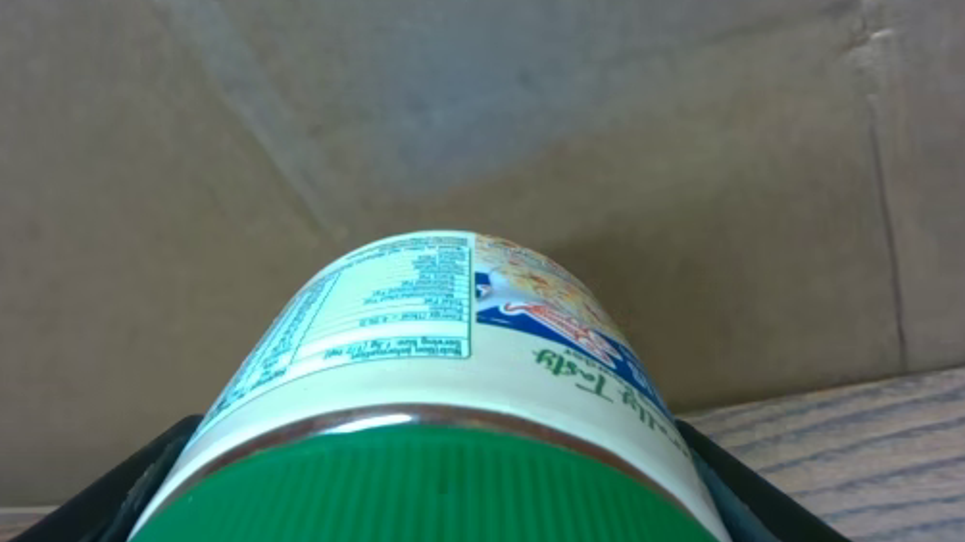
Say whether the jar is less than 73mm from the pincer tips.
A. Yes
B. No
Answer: A. Yes
